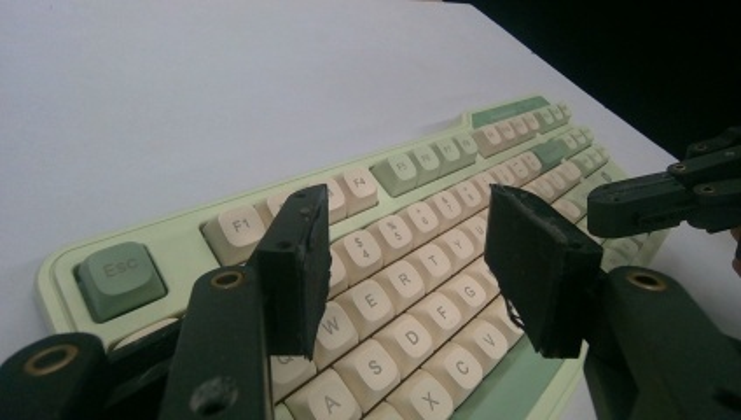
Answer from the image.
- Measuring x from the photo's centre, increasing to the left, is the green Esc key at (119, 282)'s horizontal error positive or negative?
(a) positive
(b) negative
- (a)
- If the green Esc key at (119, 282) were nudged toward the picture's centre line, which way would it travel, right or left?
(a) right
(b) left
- (a)
